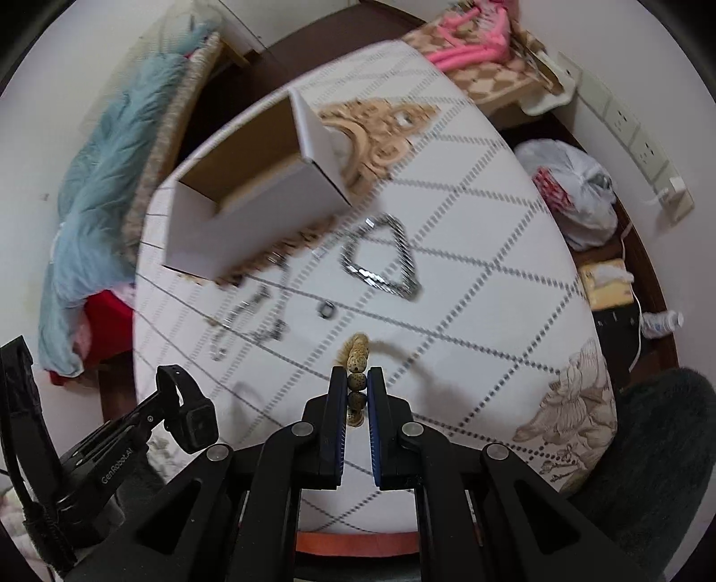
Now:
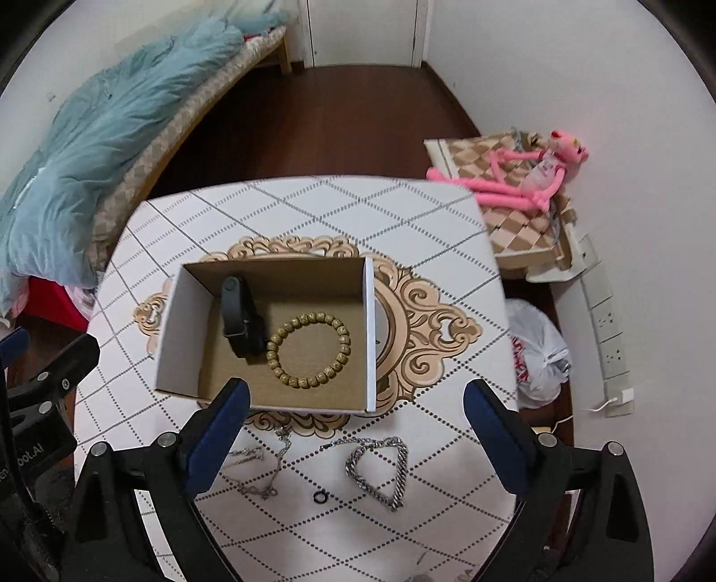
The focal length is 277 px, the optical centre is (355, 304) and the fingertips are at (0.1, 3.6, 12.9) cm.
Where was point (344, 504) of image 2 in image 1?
[356, 310]
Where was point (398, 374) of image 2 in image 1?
[368, 165]
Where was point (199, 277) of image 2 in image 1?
[194, 186]
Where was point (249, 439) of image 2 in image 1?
[254, 284]
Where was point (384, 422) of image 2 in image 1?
[368, 208]
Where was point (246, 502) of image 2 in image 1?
[263, 353]
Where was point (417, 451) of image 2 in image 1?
[412, 221]
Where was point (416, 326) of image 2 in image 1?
[374, 128]
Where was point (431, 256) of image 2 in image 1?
[374, 87]
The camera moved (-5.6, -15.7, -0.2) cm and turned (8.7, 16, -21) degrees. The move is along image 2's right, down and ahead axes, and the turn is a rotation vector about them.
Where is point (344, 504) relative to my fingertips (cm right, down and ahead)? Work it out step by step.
Same point in image 1: (356, 310)
Lens distortion: too large to triangulate
Depth by eye ≈ 20.3 cm
Right of the camera ≈ -1.0 cm
Down from the camera ≈ 18.1 cm
From the fingertips = (right, down, depth) - fingertips = (-1.0, 18.1, 20.3) - (0.1, 3.6, 12.9) = (-1.1, 14.5, 7.4) cm
Between the fingers? no
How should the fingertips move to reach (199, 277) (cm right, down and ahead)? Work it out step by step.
Same point in image 1: (194, 186)
Lens distortion: too large to triangulate
Depth by eye ≈ 24.3 cm
Right of the camera ≈ -15.5 cm
Down from the camera ≈ -2.7 cm
From the fingertips = (right, down, depth) - fingertips = (-15.5, -2.7, 24.3) - (0.1, 3.6, 12.9) = (-15.6, -6.3, 11.4) cm
Between the fingers? no
